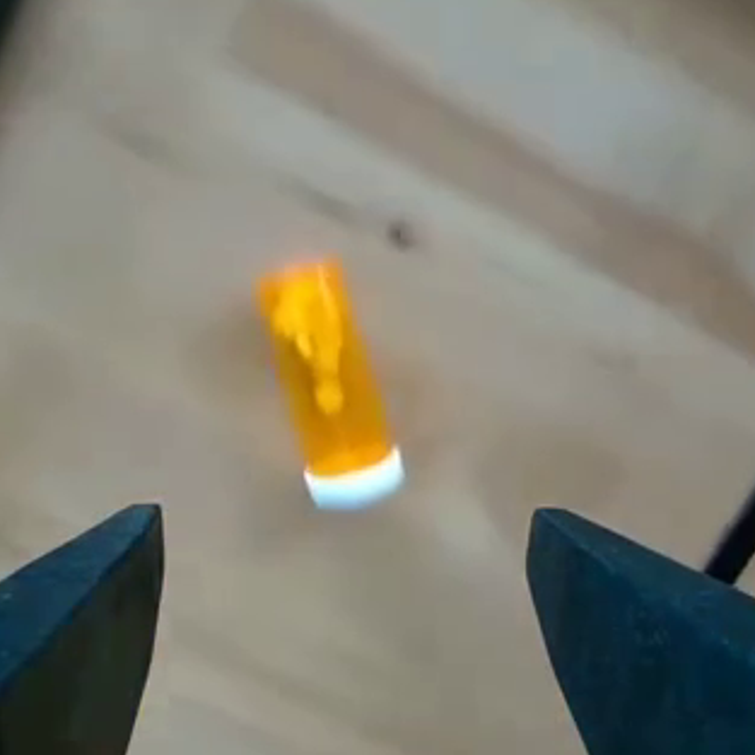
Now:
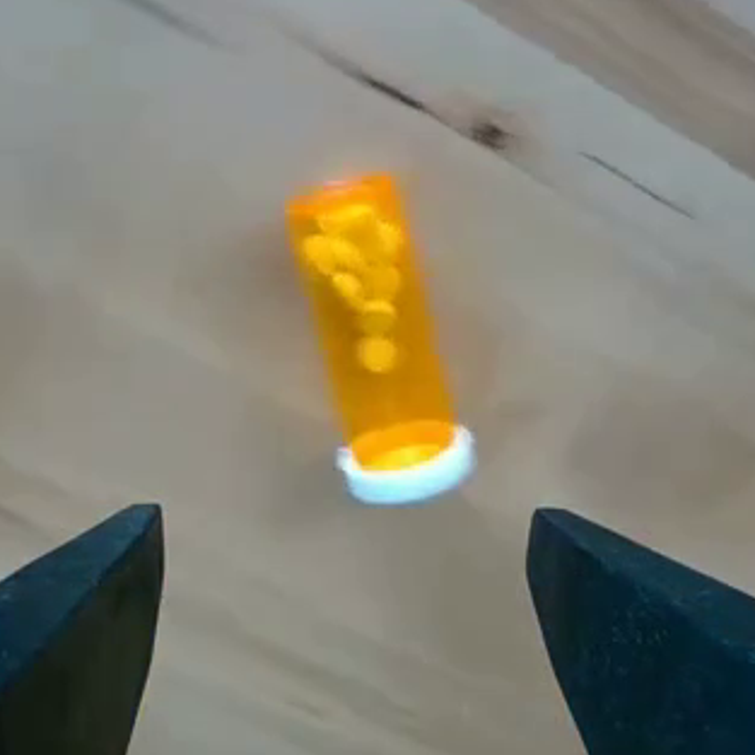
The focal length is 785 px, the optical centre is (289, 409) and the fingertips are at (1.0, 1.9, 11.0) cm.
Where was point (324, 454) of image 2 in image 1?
[288, 482]
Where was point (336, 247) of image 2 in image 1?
[296, 315]
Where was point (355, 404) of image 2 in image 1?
[313, 437]
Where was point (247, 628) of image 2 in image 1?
[229, 642]
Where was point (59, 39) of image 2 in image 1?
[86, 174]
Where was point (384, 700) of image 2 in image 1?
[353, 709]
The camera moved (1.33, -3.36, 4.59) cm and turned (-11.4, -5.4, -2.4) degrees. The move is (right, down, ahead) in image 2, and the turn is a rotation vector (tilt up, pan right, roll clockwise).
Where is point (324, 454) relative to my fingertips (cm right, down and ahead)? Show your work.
Same point in image 1: (288, 482)
Lens distortion: small
Without the rotation = (288, 482) rotated by (11.4, 5.4, 2.4) degrees = (363, 327)
Shift in y = 327 - 454 = -127 px
Pixels from centre = 327 - 409 = -82 px
Depth = (focal length * move down - pixels from centre * move ahead) / shift = (785 * (-3.36) - (-82) * 4.59) / (-127) = (-2637.6 - (-376.38)) / (-127) = -2261.22 / (-127) = 17.8 cm
Right of the camera = (x - centre x) * depth / focal length = (324 - 289) * 17.8 / 785 = 0.8 cm
Down from the camera = (y - centre y) * depth / focal length = (454 - 409) * 17.8 / 785 = 1.0 cm
Offset = (right, down, depth) - fingertips = (0.8, 1.0, 17.8) - (1.0, 1.9, 11.0) = (-0.2, -0.9, 6.8) cm
Between the fingers? no
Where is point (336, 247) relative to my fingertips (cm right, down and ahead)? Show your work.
Same point in image 1: (296, 315)
Lens distortion: small
Without the rotation = (296, 315) rotated by (11.4, 5.4, 2.4) degrees = (380, 151)
Shift in y = 151 - 247 = -96 px
Pixels from centre = 151 - 409 = -258 px
Depth = (focal length * move down - pixels from centre * move ahead) / shift = (785 * (-3.36) - (-258) * 4.59) / (-96) = (-2637.6 - (-1184.22)) / (-96) = -1453.38 / (-96) = 15.1 cm
Right of the camera = (x - centre x) * depth / focal length = (336 - 289) * 15.1 / 785 = 0.9 cm
Down from the camera = (y - centre y) * depth / focal length = (247 - 409) * 15.1 / 785 = -3.1 cm
Offset = (right, down, depth) - fingertips = (0.9, -3.1, 15.1) - (1.0, 1.9, 11.0) = (-0.1, -5.0, 4.1) cm
Between the fingers? no
